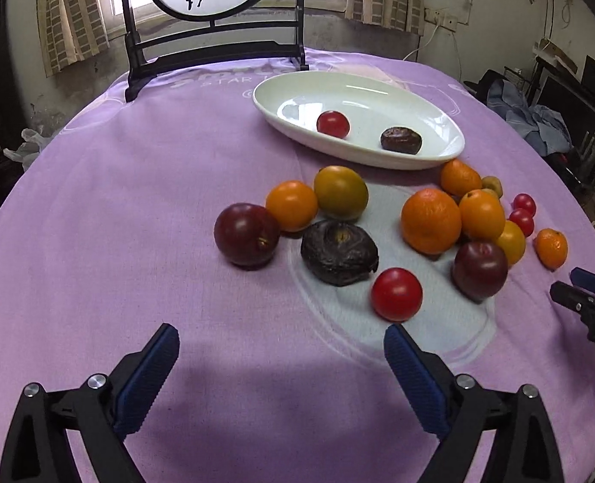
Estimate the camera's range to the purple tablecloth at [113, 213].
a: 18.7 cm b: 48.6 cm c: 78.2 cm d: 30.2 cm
a
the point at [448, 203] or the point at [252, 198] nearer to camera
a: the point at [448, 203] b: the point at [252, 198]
a
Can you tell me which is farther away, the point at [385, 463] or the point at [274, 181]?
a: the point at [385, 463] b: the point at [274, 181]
b
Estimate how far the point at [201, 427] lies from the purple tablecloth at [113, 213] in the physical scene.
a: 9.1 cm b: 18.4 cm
b
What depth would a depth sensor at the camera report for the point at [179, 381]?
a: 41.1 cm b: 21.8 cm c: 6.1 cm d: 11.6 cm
d
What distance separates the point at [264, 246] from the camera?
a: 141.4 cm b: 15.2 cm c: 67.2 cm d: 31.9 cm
b
